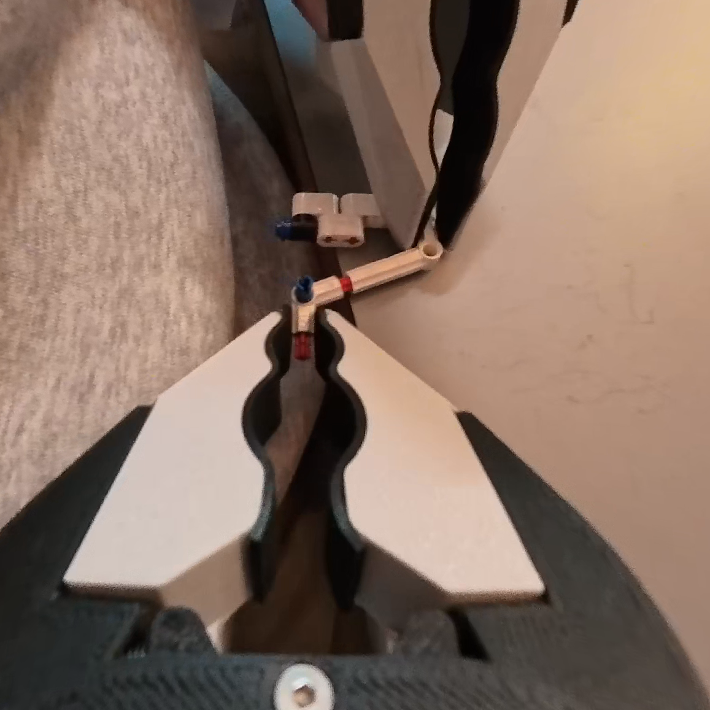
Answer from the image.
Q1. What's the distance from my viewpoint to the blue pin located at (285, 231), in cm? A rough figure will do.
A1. 16

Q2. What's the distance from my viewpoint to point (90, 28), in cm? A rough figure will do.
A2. 14

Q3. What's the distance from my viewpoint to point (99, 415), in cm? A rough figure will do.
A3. 11

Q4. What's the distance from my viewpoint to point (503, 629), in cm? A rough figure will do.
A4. 6

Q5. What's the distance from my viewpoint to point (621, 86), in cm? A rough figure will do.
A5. 20

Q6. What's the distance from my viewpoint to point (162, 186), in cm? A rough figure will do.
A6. 14

